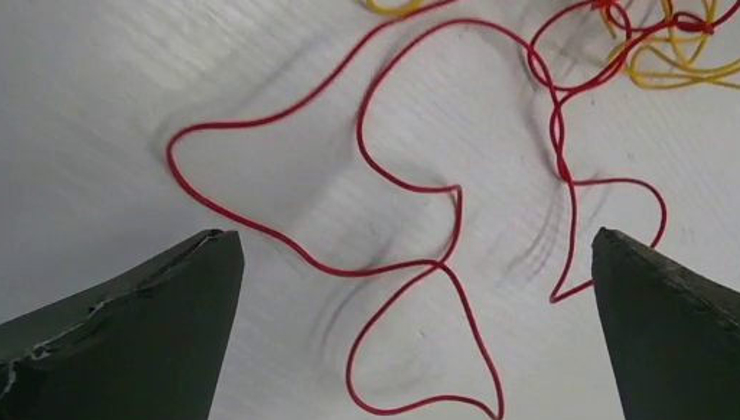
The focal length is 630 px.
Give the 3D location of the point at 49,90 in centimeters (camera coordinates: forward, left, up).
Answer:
(15.7, 7.8, 2.9)

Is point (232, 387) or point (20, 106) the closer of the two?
point (20, 106)

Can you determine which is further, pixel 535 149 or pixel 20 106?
pixel 535 149

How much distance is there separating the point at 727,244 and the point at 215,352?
0.821 feet

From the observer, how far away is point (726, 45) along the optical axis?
252mm

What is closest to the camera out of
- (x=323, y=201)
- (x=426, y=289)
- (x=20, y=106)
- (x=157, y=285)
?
(x=157, y=285)

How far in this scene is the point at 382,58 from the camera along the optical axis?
0.19 meters

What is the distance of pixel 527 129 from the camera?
218 millimetres

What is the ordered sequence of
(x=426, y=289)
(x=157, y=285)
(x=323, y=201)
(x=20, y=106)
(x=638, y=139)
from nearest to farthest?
(x=157, y=285), (x=20, y=106), (x=323, y=201), (x=426, y=289), (x=638, y=139)

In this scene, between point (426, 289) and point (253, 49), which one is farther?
point (426, 289)

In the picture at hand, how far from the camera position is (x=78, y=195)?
6.53 inches

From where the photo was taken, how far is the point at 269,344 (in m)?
0.20

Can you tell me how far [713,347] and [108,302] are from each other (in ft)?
0.29

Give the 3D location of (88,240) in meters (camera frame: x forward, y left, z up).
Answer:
(0.169, 0.073, -0.008)

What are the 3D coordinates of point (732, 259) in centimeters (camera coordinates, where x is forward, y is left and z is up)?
(28.9, -17.4, -2.4)

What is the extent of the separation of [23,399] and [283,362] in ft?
0.43

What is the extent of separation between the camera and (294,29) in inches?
6.96

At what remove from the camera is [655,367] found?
0.356ft

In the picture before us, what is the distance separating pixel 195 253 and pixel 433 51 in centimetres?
10.6

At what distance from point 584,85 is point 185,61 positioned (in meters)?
0.14

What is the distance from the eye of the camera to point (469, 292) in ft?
0.74

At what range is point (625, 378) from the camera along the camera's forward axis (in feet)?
0.41

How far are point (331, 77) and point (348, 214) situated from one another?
0.04m
